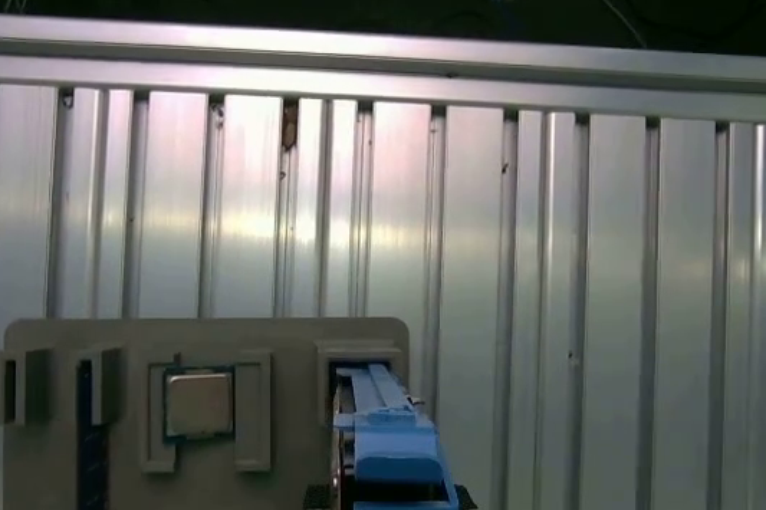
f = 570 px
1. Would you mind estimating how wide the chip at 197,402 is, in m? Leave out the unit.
0.032
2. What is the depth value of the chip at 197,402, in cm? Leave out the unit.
28.2
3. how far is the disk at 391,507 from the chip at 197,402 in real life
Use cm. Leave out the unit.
18.5
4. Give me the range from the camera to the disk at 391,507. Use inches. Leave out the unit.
4.6
